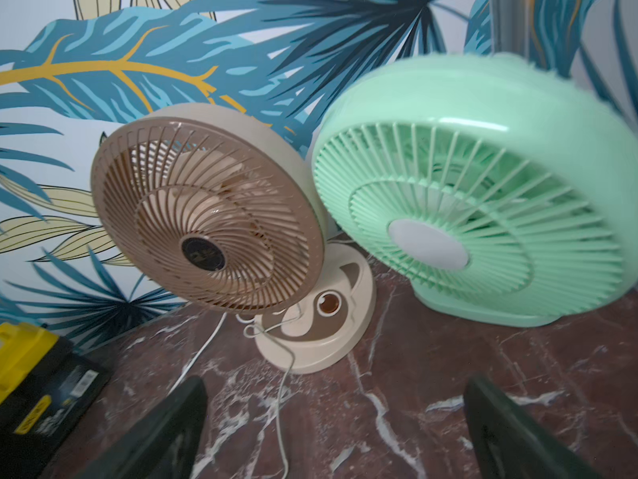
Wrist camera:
Which would the camera see as farther away: the green fan at 488,199 or the beige desk fan at 207,215? Answer: the beige desk fan
